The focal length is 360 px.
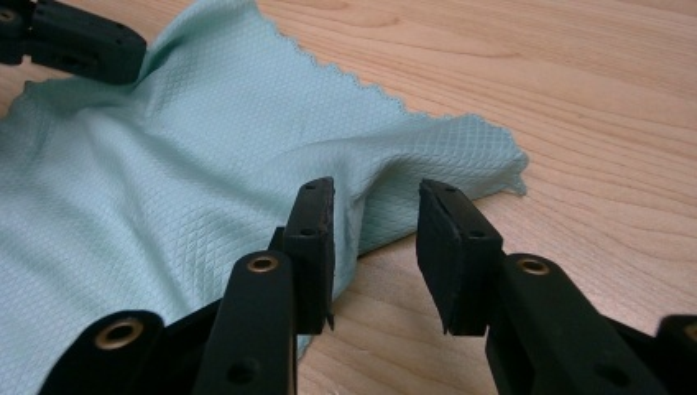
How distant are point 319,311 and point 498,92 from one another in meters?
0.136

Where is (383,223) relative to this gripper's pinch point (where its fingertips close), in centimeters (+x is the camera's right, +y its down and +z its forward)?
(0.3, 0.2, 0.3)

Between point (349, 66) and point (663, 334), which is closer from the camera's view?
point (663, 334)

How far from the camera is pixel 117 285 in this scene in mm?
142

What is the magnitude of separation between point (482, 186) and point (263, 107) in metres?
0.111

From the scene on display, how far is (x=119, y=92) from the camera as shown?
7.43 inches

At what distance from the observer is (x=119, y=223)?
15.6 cm

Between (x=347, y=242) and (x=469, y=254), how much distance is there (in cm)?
4.1

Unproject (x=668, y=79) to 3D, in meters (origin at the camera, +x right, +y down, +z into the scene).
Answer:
(0.139, -0.051, 0.154)

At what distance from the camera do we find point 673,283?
11.8cm

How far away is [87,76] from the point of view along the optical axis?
0.547 ft

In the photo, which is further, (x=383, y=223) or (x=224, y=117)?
(x=224, y=117)

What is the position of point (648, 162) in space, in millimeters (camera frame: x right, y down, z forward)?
(117, -14, 138)

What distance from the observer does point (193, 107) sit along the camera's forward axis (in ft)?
0.600

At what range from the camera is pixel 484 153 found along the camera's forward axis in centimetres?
10.2

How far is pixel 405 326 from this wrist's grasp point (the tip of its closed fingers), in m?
0.040

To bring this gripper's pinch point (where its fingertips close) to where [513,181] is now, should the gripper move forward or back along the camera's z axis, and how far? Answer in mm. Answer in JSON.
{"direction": "forward", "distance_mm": 24}

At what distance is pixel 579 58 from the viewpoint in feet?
0.543

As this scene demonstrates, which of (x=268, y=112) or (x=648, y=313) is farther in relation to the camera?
(x=268, y=112)

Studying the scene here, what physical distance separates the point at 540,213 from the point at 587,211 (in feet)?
0.056

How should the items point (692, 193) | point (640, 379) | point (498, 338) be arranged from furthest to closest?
1. point (692, 193)
2. point (498, 338)
3. point (640, 379)

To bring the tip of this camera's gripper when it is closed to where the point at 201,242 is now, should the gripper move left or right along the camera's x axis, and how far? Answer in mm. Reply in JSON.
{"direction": "left", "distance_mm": 58}

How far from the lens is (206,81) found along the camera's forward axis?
19.1cm

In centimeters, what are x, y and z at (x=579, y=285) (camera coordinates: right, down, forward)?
(7.9, 3.0, 12.1)

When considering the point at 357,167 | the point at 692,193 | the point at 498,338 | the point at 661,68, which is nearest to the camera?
the point at 498,338

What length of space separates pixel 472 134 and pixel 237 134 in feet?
0.369

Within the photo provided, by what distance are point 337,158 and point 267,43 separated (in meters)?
0.117
